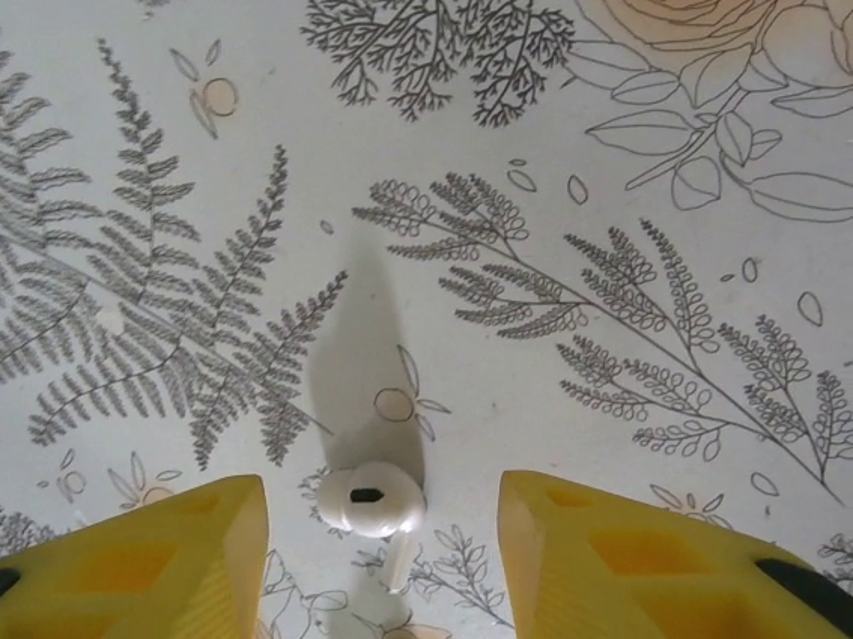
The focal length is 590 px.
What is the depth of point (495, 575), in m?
0.13
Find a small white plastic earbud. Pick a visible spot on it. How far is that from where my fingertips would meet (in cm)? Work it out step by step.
Where the fingertips would meet: pixel (383, 501), depth ≈ 9.3 cm
Small white plastic earbud: pixel (373, 499), depth ≈ 12.4 cm
Forward = object depth − fingertip depth = 12.4 − 9.3 = 3.1 cm
Right of the fingertips ≈ -0.2 cm
Down from the fingertips ≈ 1.1 cm
Distance = √(forward² + right² + down²) = √(3.1² + (-0.2)² + 1.1²) = 3.3 cm
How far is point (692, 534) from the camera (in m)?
0.07
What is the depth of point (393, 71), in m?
0.11
